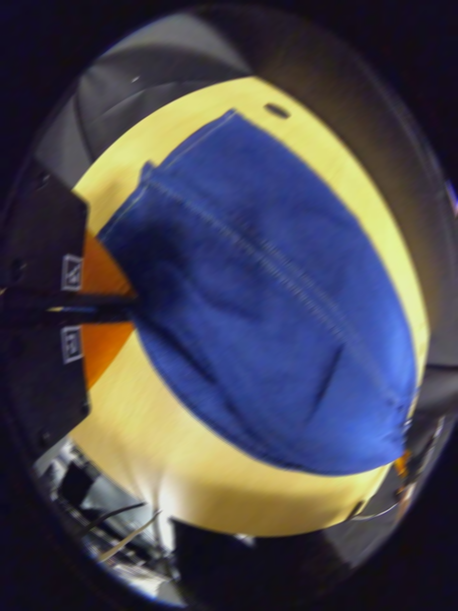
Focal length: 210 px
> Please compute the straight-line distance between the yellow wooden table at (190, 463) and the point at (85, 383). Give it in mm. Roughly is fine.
Best guess: 164 mm.
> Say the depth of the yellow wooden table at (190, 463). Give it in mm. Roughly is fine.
I'd say 160 mm.
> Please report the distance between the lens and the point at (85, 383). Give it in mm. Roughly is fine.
Roughly 64 mm from the viewpoint.
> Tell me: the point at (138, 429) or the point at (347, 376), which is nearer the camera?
That's the point at (138, 429).
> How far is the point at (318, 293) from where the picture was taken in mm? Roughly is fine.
Roughly 183 mm from the viewpoint.
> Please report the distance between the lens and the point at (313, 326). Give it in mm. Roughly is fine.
About 180 mm.
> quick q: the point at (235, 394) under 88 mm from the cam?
no
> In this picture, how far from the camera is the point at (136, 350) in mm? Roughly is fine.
Approximately 164 mm.
